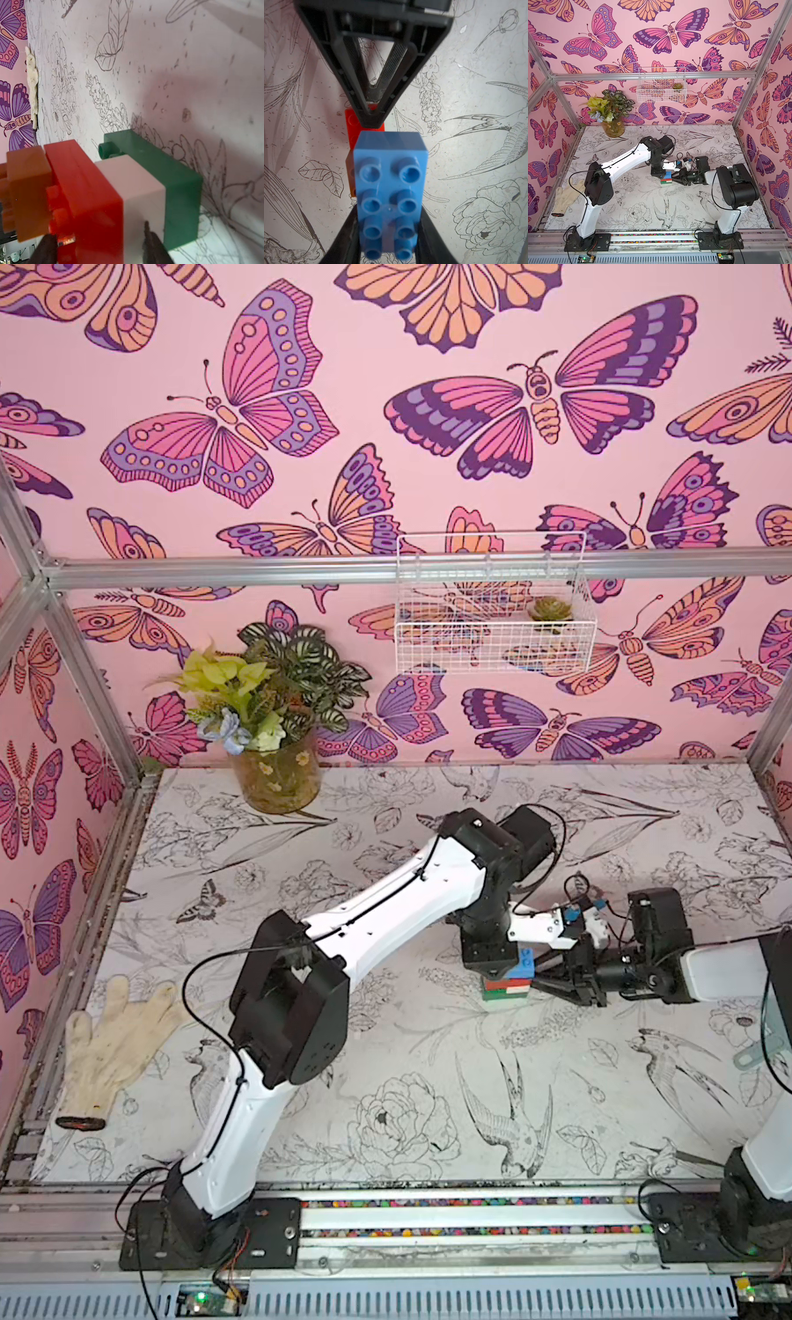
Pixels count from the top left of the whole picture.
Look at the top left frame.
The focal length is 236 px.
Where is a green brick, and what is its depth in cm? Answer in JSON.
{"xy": [172, 183], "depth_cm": 9.7}
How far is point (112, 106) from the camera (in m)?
0.179
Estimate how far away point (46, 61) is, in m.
0.419
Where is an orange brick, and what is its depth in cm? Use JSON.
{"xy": [25, 194], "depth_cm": 10.7}
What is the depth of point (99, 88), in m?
0.199
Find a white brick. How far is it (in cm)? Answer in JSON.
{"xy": [136, 187], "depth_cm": 9.5}
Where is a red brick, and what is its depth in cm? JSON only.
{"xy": [85, 198], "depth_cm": 9.0}
